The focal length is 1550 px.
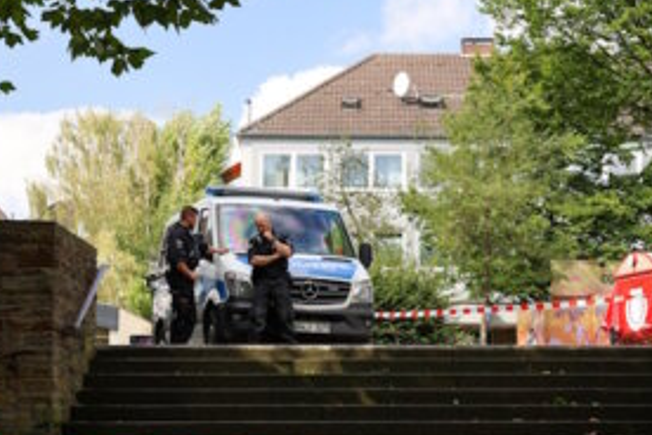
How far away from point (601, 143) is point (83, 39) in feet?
78.1

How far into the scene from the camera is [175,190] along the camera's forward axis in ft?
194

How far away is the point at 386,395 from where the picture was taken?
47.2 ft

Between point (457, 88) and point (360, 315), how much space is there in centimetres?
4881

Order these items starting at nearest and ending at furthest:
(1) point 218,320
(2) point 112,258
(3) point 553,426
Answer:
(3) point 553,426, (1) point 218,320, (2) point 112,258

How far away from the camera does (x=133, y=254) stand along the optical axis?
57.8 metres

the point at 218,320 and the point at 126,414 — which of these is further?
the point at 218,320

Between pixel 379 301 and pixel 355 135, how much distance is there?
31.9 metres

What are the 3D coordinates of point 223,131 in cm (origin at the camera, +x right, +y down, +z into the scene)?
(-404, -340, 6116)

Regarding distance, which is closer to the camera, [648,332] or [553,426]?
[553,426]

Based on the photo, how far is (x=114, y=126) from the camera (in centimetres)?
5937

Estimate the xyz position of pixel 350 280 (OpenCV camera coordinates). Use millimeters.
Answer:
(306, 767, 18958)

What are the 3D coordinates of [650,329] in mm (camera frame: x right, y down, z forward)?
(4523, 1563, 21410)

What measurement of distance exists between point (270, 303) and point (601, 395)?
4515 mm

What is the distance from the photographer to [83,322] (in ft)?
50.1

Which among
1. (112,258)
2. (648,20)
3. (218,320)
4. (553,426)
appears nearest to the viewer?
(553,426)

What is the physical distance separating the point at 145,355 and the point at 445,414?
11.0 feet

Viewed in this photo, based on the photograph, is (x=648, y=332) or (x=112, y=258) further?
(x=112, y=258)

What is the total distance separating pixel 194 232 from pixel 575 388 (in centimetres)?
575

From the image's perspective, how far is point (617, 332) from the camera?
74.7ft

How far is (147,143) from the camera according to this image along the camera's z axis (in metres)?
59.4

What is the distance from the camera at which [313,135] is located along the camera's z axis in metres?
64.4

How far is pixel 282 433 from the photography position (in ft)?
44.9
